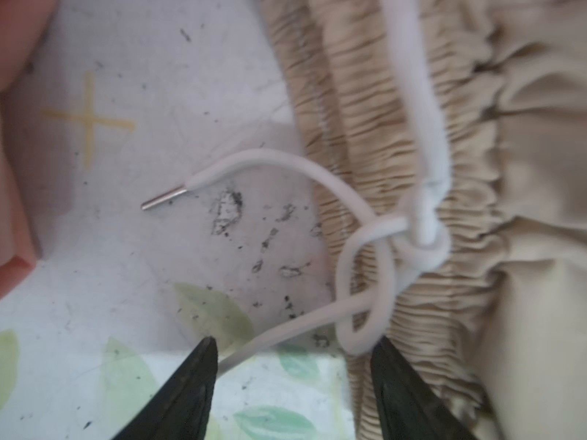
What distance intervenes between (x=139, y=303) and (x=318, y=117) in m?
0.10

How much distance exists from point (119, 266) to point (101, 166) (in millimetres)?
37

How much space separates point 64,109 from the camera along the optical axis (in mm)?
91

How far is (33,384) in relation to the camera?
11.3cm

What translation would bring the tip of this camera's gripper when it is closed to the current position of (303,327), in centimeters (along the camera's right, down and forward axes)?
(0.4, -0.7, 0.7)

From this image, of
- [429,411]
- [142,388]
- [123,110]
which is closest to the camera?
[429,411]

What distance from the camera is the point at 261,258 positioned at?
0.10 metres

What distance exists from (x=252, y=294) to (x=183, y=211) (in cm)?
4.2

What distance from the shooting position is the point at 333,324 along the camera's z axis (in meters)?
0.11

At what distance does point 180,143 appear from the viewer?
9.3 cm

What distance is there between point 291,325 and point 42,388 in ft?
0.38

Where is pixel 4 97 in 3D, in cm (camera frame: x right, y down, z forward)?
(-10.6, -4.2, 9.0)

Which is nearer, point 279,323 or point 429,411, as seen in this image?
point 429,411

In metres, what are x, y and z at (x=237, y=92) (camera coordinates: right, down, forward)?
(-0.021, -0.044, 0.089)

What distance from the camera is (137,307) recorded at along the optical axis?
106 millimetres

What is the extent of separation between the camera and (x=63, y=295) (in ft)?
0.34

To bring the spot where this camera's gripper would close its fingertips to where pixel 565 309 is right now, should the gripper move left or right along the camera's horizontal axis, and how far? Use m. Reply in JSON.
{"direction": "right", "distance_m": 0.089}

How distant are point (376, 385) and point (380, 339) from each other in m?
0.02

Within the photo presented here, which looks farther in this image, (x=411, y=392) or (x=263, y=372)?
(x=263, y=372)

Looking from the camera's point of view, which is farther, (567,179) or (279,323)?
(279,323)

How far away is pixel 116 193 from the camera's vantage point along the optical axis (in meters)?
0.10

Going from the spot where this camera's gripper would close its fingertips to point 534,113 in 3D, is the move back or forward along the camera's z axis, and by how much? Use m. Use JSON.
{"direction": "back", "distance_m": 0.028}

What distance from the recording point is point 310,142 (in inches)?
3.59

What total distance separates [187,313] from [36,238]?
66 mm

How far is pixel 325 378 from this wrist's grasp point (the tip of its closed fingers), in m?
0.03

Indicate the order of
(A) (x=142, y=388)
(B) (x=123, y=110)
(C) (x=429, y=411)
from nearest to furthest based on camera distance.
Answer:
(C) (x=429, y=411) → (B) (x=123, y=110) → (A) (x=142, y=388)

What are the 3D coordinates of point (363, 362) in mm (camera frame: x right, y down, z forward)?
(28, 54, 101)
